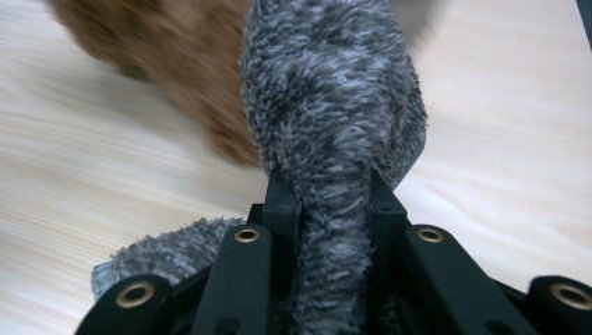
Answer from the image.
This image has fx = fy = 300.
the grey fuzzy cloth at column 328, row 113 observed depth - 3.0 inches
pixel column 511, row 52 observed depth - 11.8 inches
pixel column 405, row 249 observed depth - 2.7 inches
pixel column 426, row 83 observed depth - 10.9 inches
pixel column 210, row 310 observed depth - 2.0 inches
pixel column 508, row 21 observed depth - 12.8 inches
